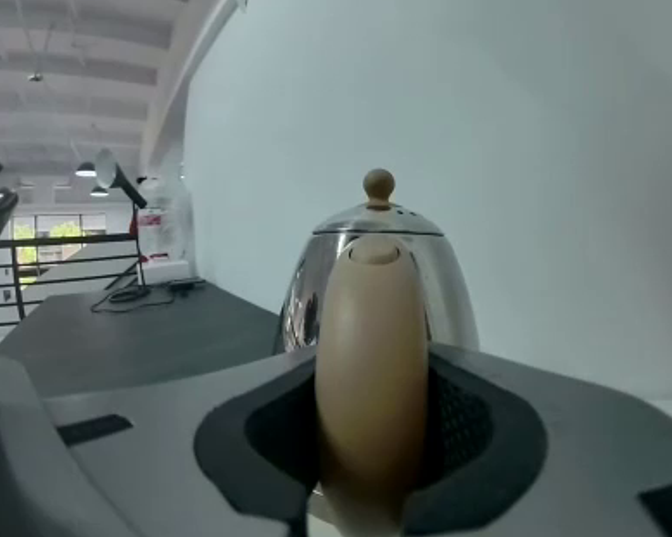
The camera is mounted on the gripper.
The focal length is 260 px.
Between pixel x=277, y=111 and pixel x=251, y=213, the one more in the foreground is pixel x=277, y=111.
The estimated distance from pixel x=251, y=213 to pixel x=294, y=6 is 67.4cm.
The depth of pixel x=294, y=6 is 53.4cm.
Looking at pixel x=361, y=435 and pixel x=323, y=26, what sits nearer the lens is pixel x=361, y=435.
